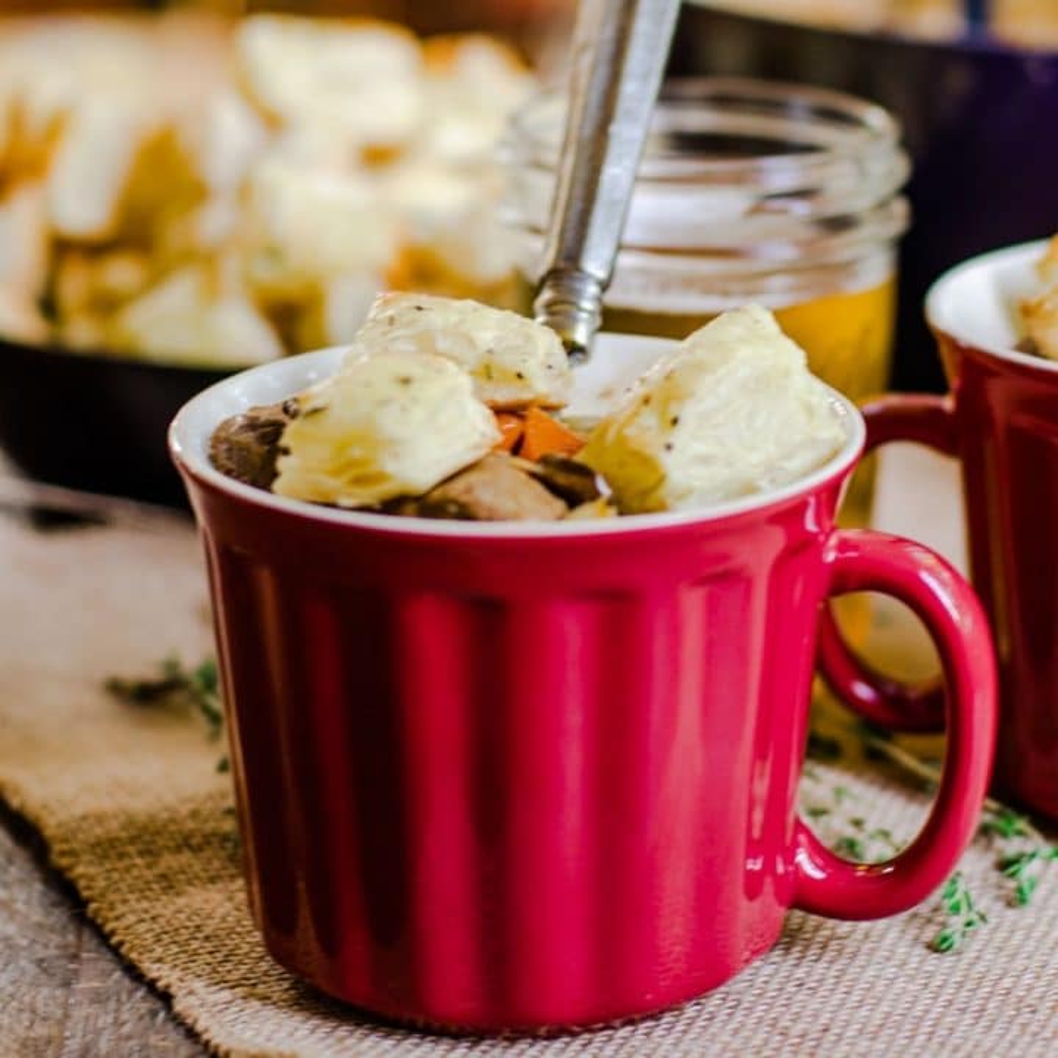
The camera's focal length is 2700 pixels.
Of the spot at pixel (1049,735) and the red mug near (547,736), the one nearer the lens is the red mug near (547,736).
The z-distance from the camera to the dumpling piece near (717,420) is 17.4 in.
The carrot piece near (547,437) lies at a distance from the dumpling piece near (717,420) of about 1.3 in.
Along the camera's viewing axis, the beef stew chunk near (490,495) is 16.9 in out.
The distance between the lens and the carrot piece near (547,437) is 18.1 in.
The estimated depth of the thyme sprig near (178,692) from the camera is 24.6 in.
